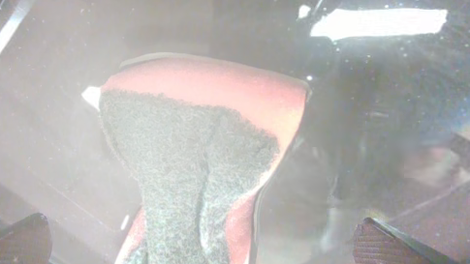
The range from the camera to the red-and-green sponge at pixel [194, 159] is 7.8 centimetres.
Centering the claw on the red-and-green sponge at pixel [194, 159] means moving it 0.2 centimetres left and 2.9 centimetres up.
